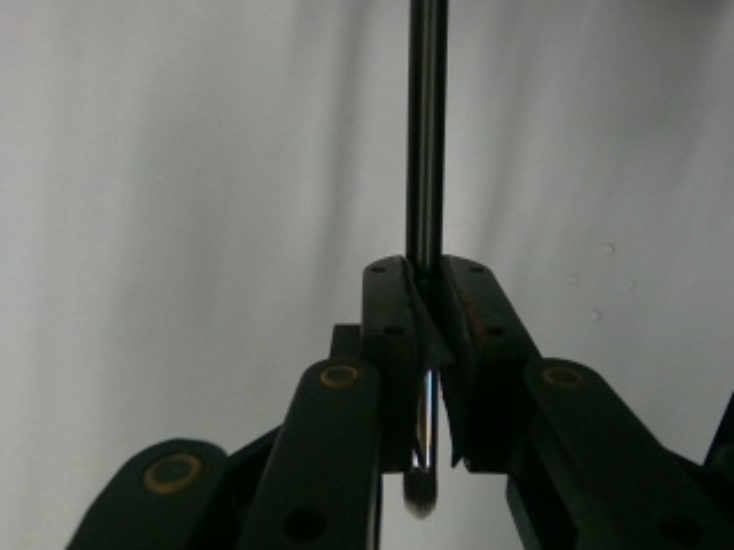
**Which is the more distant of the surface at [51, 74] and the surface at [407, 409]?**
surface at [51, 74]

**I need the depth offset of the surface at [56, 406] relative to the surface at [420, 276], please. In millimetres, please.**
75

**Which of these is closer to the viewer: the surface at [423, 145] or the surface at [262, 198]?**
surface at [423, 145]

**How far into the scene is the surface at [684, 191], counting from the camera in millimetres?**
156

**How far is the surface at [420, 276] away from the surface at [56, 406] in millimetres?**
154

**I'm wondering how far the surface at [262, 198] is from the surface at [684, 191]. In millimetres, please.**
135

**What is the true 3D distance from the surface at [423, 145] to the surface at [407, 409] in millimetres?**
49

